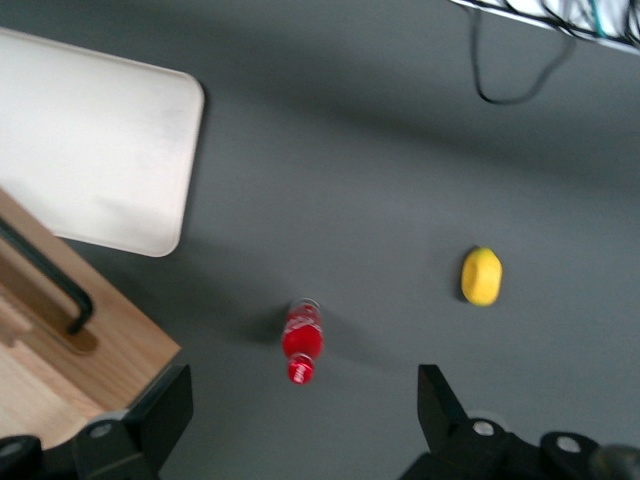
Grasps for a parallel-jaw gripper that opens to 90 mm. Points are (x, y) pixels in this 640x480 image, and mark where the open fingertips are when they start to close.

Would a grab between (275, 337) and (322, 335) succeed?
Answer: No

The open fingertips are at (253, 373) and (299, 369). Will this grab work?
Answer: No

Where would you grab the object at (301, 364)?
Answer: [[277, 356], [323, 352]]

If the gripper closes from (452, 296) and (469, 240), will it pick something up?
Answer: No

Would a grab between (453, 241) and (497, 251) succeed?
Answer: No

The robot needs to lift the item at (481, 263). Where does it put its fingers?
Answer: [[453, 269], [504, 284]]

